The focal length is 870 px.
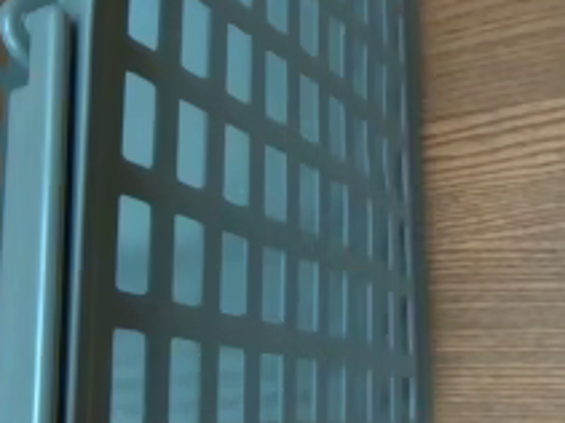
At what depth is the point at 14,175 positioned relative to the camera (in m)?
0.21

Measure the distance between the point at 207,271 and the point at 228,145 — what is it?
0.144 ft

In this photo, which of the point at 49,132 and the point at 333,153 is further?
the point at 333,153

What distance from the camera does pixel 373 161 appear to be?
38.3 centimetres

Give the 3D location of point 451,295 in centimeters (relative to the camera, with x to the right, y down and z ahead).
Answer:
(8.8, 4.4, 44.1)

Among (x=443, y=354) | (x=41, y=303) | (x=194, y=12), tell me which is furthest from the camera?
(x=443, y=354)

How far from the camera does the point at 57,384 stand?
20.0 cm

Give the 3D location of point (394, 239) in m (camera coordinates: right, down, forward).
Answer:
(0.052, 0.013, 0.394)

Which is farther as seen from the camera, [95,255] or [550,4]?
[550,4]

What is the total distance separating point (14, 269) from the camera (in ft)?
0.67

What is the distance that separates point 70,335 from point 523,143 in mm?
294

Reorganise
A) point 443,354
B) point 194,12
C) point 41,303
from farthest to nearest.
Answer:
point 443,354 → point 194,12 → point 41,303

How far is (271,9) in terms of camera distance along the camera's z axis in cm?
32.4

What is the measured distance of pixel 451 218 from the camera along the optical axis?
1.482ft

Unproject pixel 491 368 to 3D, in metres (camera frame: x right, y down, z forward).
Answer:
(0.103, 0.078, 0.419)

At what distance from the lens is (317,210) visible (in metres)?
0.33

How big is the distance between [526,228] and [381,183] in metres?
0.09

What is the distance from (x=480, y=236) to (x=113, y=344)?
25.4 centimetres

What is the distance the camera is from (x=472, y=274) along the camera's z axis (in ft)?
1.43

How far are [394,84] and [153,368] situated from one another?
225mm

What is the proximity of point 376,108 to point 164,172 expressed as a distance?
0.524ft

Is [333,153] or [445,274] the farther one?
[445,274]

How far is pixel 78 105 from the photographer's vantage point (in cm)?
21.7
